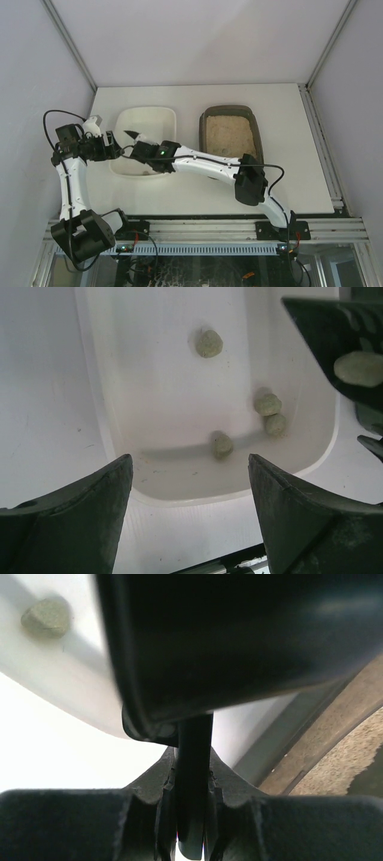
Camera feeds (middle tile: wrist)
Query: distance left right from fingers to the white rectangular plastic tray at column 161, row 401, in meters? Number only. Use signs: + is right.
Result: -0.036
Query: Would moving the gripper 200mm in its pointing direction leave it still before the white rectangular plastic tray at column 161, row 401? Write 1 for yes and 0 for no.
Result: 0
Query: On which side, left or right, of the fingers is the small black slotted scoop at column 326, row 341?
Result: right
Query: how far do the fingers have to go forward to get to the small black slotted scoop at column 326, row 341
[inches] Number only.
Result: 2.7
